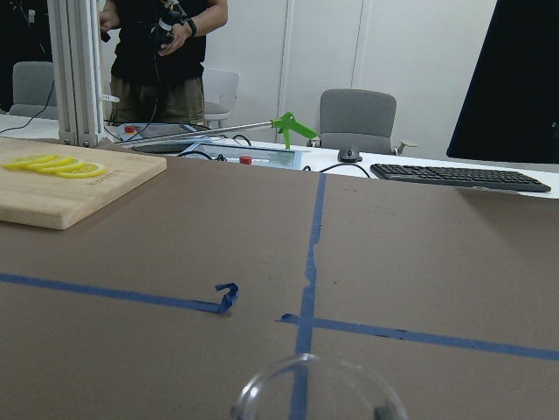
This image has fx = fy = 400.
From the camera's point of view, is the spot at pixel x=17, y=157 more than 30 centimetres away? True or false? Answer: True
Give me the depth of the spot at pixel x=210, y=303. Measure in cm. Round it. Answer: Approximately 30 centimetres
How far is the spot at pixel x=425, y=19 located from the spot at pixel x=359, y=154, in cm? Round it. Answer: Approximately 152 centimetres
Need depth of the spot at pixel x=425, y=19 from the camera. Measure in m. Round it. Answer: Approximately 2.27 metres
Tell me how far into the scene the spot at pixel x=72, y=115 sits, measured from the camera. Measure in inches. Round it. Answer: Approximately 25 inches
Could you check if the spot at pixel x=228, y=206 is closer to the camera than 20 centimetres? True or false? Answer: False
